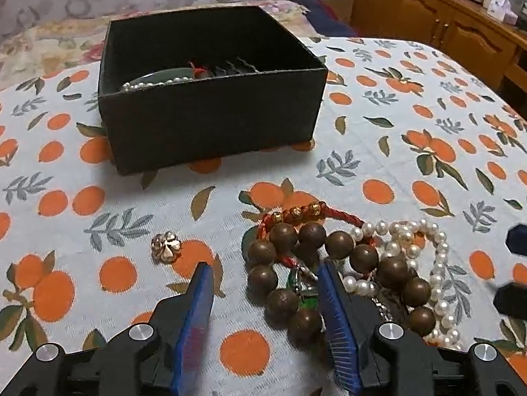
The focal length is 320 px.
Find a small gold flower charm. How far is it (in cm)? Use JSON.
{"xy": [166, 246], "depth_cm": 15.2}
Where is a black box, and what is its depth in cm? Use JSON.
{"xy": [210, 116], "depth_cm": 17.3}
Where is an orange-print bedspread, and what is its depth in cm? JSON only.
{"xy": [4, 242], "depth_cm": 13.9}
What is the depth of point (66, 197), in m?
0.166
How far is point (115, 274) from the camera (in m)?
0.141
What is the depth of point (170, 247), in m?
0.151
